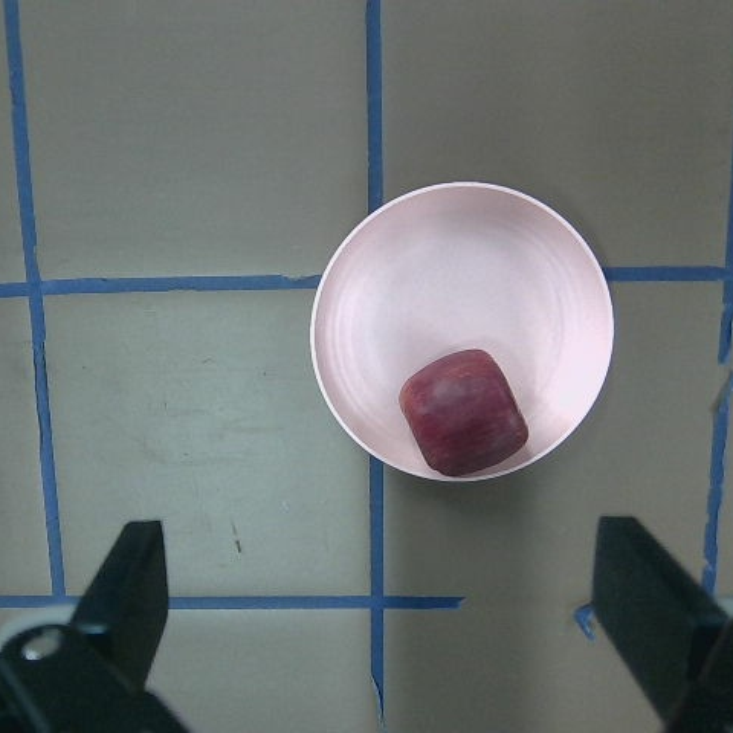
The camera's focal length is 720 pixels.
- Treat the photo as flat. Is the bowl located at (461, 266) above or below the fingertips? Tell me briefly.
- The bowl located at (461, 266) appears above the fingertips in the photo.
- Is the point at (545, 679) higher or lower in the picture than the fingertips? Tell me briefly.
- The point at (545, 679) is lower in the picture.
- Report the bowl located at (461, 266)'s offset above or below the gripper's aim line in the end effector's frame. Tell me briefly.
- Looks like 0.036m up.
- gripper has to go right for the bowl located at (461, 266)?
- Yes.
